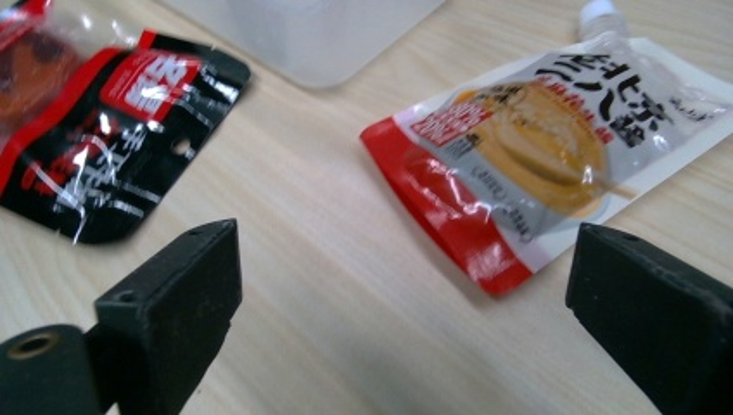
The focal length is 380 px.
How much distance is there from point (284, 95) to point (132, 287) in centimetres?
15.5

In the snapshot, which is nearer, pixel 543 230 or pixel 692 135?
pixel 543 230

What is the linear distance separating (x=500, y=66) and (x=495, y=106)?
40mm

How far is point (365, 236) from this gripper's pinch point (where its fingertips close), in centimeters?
4.3

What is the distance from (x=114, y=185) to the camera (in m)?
0.162

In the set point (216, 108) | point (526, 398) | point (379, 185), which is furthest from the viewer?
point (216, 108)

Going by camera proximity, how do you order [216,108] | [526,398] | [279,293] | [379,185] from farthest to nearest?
[216,108]
[379,185]
[279,293]
[526,398]

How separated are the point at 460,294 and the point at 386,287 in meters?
0.028

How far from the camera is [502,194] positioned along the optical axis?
14.6 centimetres

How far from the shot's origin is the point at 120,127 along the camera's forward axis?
17.3 cm

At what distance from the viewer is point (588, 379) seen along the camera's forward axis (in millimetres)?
124

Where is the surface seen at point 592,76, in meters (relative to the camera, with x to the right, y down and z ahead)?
(0.105, -0.061, 0.174)

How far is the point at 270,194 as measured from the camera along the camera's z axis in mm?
166

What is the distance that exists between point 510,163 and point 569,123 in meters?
0.035

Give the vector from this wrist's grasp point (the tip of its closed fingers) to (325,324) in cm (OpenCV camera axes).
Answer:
(-2.3, 3.6, 2.4)

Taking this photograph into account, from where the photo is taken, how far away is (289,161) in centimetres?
17.5

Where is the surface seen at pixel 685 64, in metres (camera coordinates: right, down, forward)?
(0.166, -0.074, 0.194)

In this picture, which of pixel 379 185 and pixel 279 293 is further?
pixel 379 185

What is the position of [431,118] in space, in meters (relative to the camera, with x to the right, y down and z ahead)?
(0.031, -0.042, 0.176)

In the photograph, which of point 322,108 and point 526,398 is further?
point 322,108

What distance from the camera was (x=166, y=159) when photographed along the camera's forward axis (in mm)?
172

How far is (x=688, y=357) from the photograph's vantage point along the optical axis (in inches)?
2.40

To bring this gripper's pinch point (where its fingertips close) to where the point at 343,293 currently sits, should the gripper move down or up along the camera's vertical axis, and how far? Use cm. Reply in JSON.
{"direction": "down", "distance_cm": 2.6}

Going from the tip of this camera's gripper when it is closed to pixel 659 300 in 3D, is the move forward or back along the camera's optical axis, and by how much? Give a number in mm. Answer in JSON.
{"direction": "back", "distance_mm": 47}

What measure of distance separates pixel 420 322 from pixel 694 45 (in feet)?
0.731

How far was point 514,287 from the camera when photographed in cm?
14.1
